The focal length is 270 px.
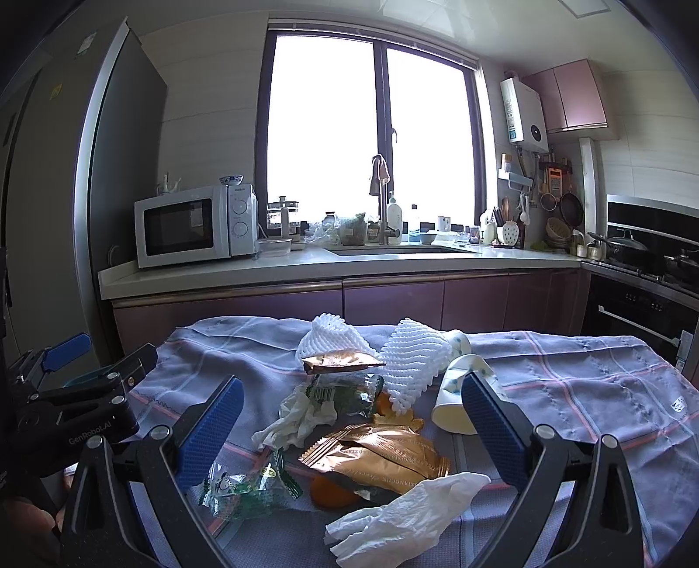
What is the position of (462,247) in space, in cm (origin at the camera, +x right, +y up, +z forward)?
(56.8, 27.5, 126.7)

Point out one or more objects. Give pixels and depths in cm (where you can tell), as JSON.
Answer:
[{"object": "gold wrapper", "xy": [382, 450], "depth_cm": 17.0}, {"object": "tipped cup", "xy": [455, 394]}, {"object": "green-printed packet", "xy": [245, 483], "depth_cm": 15.7}]

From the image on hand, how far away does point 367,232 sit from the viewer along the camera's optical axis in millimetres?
1234

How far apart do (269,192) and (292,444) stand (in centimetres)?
128.9

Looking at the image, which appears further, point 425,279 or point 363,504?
point 425,279

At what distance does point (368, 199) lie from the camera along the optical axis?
139.1cm

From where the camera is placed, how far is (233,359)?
337mm

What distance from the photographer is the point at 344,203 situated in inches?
53.47

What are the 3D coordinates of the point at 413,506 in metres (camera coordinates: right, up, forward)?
(0.035, -0.116, 0.116)

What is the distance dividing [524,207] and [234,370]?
73.33 inches

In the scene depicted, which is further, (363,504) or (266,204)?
(266,204)

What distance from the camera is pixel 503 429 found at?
0.07 metres

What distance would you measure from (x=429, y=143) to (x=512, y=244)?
82.5 cm

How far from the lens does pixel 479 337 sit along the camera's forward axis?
1.328 ft

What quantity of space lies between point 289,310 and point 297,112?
3.736 ft

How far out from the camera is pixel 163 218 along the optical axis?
0.72 meters

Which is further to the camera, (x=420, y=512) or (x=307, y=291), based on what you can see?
(x=307, y=291)

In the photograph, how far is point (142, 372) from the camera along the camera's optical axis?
0.12 meters
